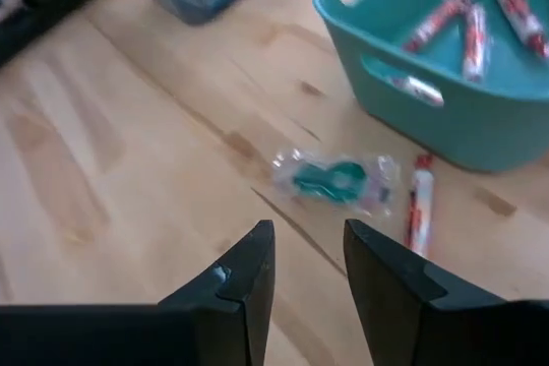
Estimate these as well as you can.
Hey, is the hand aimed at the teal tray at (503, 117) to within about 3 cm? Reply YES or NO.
NO.
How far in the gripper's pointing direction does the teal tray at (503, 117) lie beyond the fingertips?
Roughly 32 mm.
